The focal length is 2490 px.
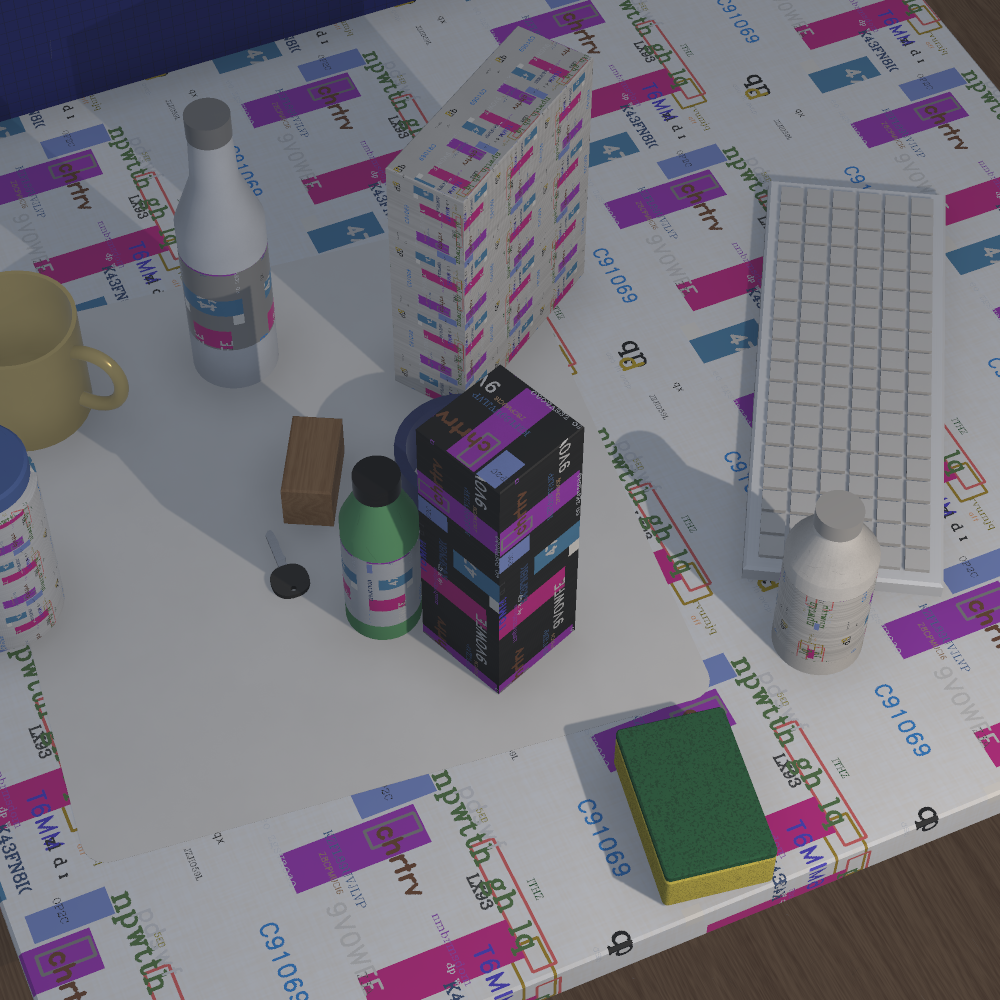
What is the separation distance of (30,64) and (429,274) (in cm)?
42.7

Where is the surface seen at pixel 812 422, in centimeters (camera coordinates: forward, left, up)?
(169.0, -21.2, 5.3)

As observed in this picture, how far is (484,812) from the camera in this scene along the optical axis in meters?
1.522

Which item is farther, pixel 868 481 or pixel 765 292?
pixel 765 292

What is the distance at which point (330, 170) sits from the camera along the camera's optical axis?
1.861 meters

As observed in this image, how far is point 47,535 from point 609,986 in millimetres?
1061

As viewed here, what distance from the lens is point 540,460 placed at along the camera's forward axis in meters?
1.425

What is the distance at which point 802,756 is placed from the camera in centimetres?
154.7

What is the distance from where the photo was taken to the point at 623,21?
1.963m

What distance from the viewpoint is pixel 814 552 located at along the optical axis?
1.507 metres

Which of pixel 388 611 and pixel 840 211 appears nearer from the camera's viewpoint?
pixel 388 611

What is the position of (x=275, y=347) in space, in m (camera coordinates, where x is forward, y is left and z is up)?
(1.730, 0.156, 0.106)

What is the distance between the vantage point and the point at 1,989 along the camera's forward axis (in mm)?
2422

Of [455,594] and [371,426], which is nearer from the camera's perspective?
[455,594]

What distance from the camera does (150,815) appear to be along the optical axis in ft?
4.985

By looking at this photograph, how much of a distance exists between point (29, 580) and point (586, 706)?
357 mm

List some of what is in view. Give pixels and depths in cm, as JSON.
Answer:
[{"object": "sponge", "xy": [694, 806], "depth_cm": 148.4}, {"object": "key", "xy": [286, 573], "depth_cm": 162.7}]

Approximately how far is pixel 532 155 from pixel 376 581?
299mm
